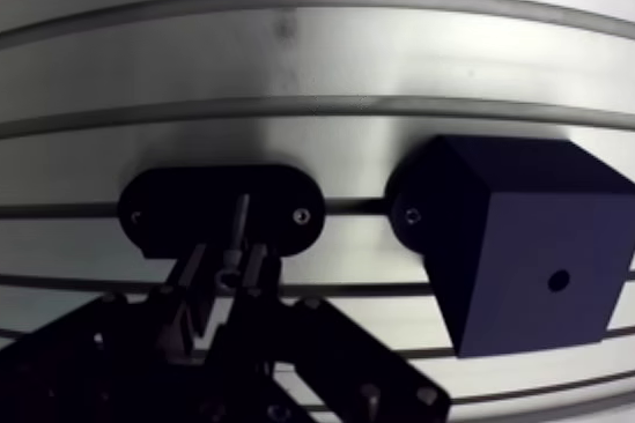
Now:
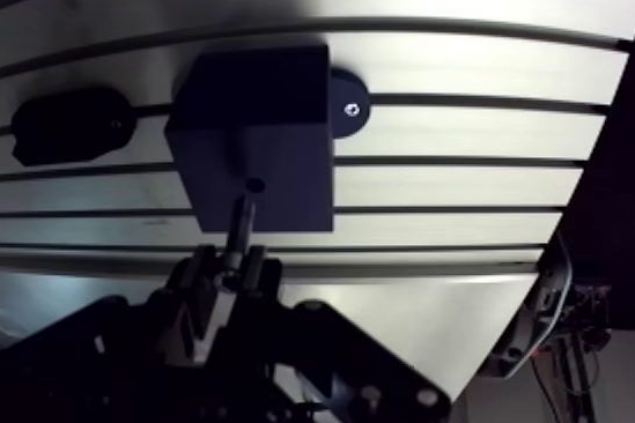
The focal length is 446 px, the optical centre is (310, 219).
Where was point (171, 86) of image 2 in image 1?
[387, 175]
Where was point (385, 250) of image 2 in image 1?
[544, 392]
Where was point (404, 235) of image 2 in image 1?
[570, 370]
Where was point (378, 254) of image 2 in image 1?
[536, 399]
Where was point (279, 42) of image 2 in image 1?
[524, 131]
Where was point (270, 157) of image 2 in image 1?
[587, 240]
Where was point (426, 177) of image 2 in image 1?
hidden
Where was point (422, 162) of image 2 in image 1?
hidden
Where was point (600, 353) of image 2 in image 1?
out of view
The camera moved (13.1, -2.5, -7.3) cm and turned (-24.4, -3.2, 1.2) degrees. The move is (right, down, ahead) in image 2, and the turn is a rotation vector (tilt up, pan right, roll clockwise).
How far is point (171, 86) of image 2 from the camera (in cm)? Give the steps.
In image 1: (387, 175)
Lens distortion: too large to triangulate
Depth by eye ≈ 25.3 cm
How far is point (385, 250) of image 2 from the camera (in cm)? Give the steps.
In image 1: (544, 392)
Lens distortion: too large to triangulate
Depth by eye ≈ 37.4 cm
